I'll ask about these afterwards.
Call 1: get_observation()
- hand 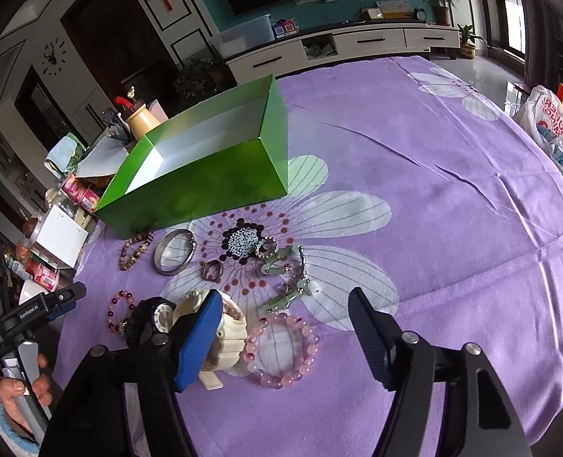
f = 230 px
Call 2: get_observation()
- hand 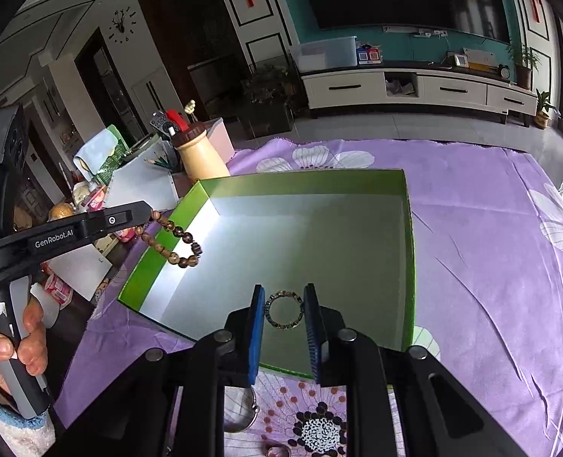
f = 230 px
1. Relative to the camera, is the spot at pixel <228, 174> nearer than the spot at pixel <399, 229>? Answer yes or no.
no
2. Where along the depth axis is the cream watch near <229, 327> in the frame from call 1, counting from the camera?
145 mm
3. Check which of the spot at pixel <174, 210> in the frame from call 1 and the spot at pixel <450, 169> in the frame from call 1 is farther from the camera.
the spot at pixel <174, 210> in the frame from call 1
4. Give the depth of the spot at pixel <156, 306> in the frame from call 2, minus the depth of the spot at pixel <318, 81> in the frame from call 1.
-159 mm
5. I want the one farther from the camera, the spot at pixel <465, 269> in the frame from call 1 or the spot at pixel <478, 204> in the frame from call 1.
the spot at pixel <478, 204> in the frame from call 1
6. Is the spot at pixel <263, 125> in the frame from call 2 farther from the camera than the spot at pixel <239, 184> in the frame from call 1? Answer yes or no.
yes
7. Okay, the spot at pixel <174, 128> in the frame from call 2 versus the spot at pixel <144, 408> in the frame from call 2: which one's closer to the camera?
the spot at pixel <144, 408> in the frame from call 2
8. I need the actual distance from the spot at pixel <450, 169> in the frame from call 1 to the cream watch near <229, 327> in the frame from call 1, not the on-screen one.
247 mm
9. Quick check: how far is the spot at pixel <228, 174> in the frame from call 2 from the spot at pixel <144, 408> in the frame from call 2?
398 mm
